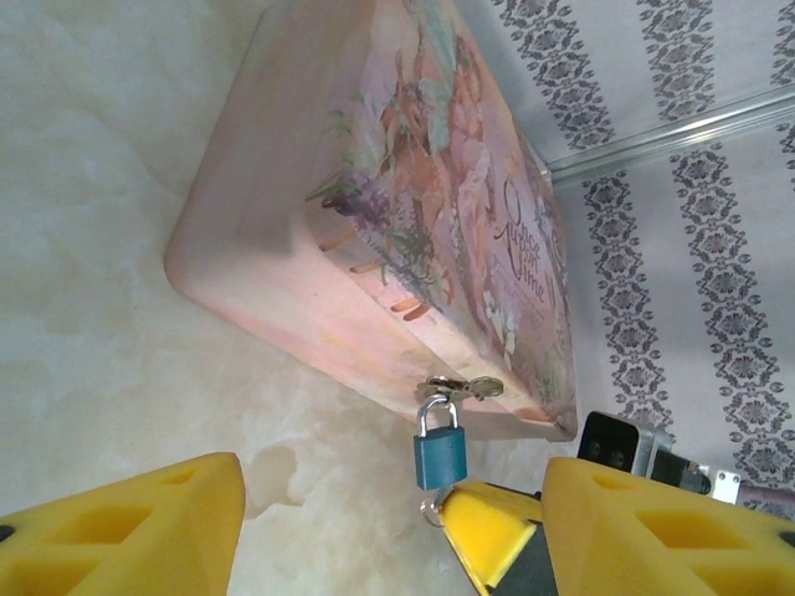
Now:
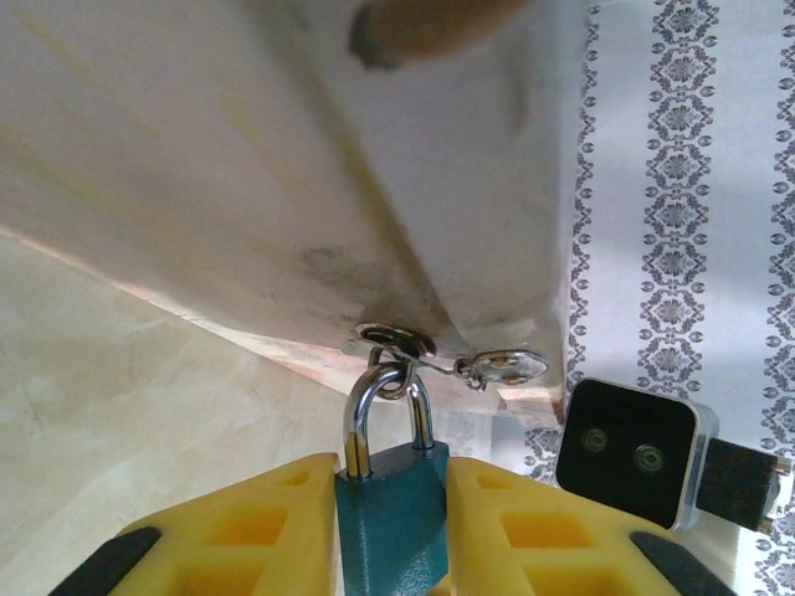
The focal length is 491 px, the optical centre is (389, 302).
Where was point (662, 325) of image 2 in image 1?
[750, 427]
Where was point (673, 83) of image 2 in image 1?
[703, 217]
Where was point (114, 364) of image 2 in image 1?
[337, 422]
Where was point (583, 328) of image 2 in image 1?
[672, 436]
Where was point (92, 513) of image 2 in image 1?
[332, 484]
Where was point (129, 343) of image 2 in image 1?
[342, 414]
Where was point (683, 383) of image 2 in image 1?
[790, 483]
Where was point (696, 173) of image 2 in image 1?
[744, 286]
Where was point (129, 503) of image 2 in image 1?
[344, 485]
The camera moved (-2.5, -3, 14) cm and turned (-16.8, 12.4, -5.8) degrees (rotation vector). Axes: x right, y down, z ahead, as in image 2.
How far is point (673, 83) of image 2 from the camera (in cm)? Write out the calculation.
In image 1: (703, 217)
Lens distortion: small
With the camera's turn undone = (703, 217) rotated by (16.8, -12.4, 5.8) degrees = (602, 103)
Parallax in x = 602 - 673 = -71 px
Pixels from centre = 602 - 389 = 213 px
Depth = (focal length * move right - pixels from centre * move ahead) / parallax = (491 * (-2.5) - 213 * 14) / (-71) = (-1227.5 - 2982) / (-71) = -4209.5 / (-71) = 59.3 cm
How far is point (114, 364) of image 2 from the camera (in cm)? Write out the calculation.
In image 1: (337, 422)
Lens distortion: small
With the camera's turn undone = (337, 422) rotated by (16.8, -12.4, 5.8) degrees = (223, 266)
Parallax in x = 223 - 114 = 109 px
Pixels from centre = 223 - 389 = -166 px
Depth = (focal length * move right - pixels from centre * move ahead) / parallax = (491 * (-2.5) - (-166) * 14) / 109 = (-1227.5 - (-2324)) / 109 = 1096.5 / 109 = 10.1 cm
